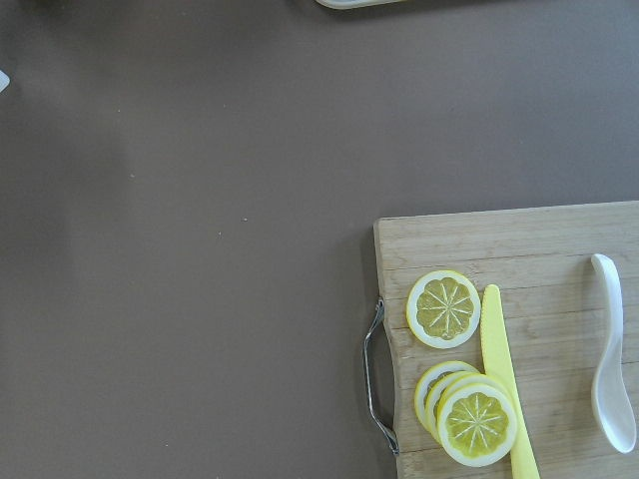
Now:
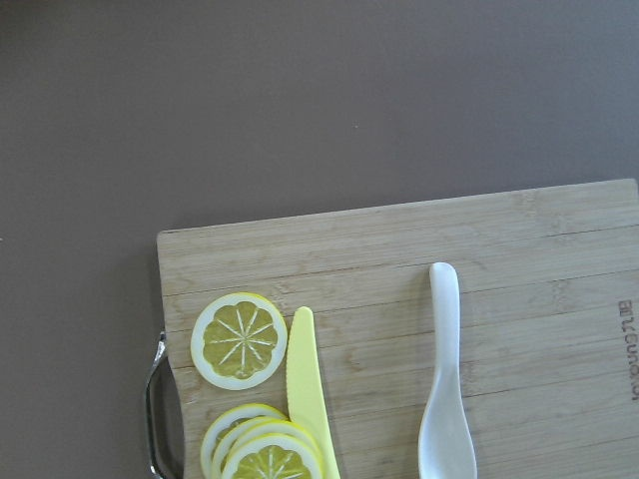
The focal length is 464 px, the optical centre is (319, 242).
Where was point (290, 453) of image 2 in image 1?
[491, 399]
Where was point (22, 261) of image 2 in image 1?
[264, 239]
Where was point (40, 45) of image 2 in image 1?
[277, 66]
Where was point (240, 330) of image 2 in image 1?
[445, 300]
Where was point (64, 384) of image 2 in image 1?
[297, 340]
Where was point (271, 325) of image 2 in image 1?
[468, 298]
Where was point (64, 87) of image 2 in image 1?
[296, 101]
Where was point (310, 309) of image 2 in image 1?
[497, 287]
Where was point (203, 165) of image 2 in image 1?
[404, 168]
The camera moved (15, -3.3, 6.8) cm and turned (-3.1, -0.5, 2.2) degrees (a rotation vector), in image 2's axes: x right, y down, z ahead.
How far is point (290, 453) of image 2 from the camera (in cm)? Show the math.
In image 1: (491, 399)
Lens distortion: small
With the camera's turn undone = (491, 399) rotated by (3.1, 0.5, -2.2) degrees = (498, 365)
Disparity in x = 498 - 290 = 208 px
Pixels from centre = 498 - 319 = 179 px
Depth = (focal length · move right - pixels from centre · move ahead) / disparity = (464 · 15 - 179 · 6.8) / 208 = (6960 - 1217.2) / 208 = 5742.8 / 208 = 27.6 cm
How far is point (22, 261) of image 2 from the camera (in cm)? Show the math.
In image 1: (264, 239)
Lens distortion: small
With the camera's turn undone = (264, 239) rotated by (3.1, 0.5, -2.2) degrees = (267, 216)
Disparity in x = 267 - 22 = 245 px
Pixels from centre = 267 - 319 = -52 px
Depth = (focal length · move right - pixels from centre · move ahead) / disparity = (464 · 15 - (-52) · 6.8) / 245 = (6960 - (-353.6)) / 245 = 7313.6 / 245 = 29.9 cm
